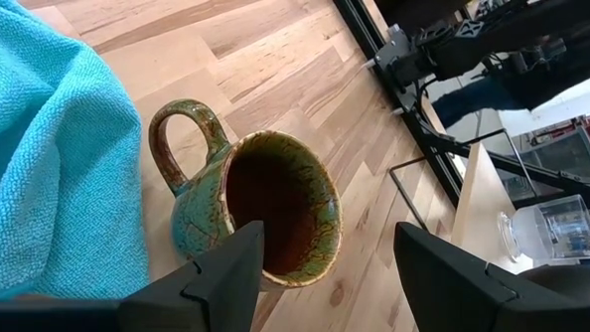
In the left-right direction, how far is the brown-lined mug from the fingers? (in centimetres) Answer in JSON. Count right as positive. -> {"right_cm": -4.6}
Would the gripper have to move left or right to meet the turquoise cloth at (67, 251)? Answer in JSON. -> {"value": "left"}
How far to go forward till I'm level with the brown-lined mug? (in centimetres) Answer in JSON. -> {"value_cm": 14.7}
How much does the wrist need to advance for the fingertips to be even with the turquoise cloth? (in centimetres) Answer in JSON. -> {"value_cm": 7.1}
